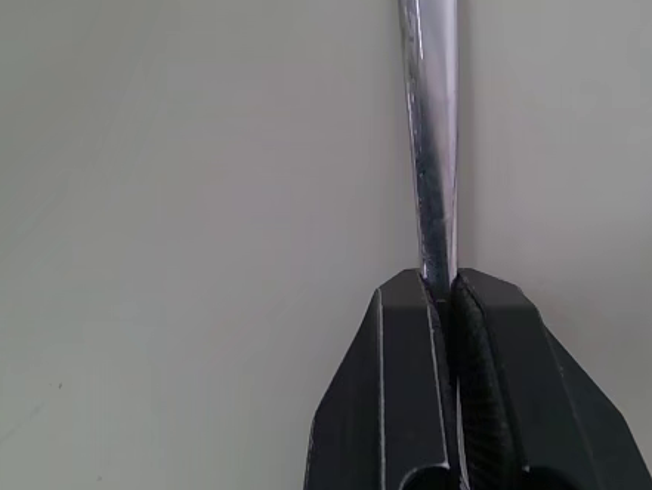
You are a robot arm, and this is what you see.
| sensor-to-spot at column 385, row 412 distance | 63 mm. |
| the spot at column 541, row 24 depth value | 105 mm. |
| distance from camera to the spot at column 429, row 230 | 101 mm. |
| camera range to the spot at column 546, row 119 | 102 mm. |
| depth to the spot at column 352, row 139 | 105 mm. |
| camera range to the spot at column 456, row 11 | 103 mm. |
